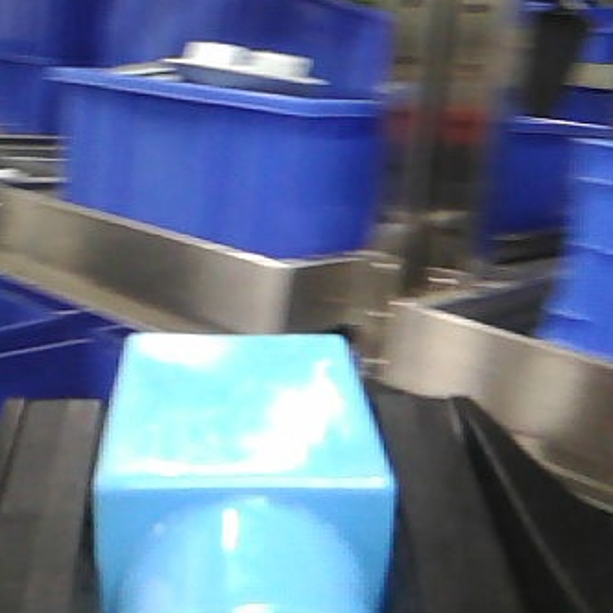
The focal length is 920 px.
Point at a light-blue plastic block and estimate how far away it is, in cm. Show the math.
Location: (244, 423)
Opposite edges: (93, 512), (396, 512)
Apparent size = 396 - 93 = 303 px
Real size ~ 3.1 cm
Depth = focal length * real size / apparent size = 920 * 3.1 / 303 = 9.4 cm
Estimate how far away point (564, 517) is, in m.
0.092
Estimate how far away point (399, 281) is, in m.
0.760
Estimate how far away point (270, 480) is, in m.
0.094
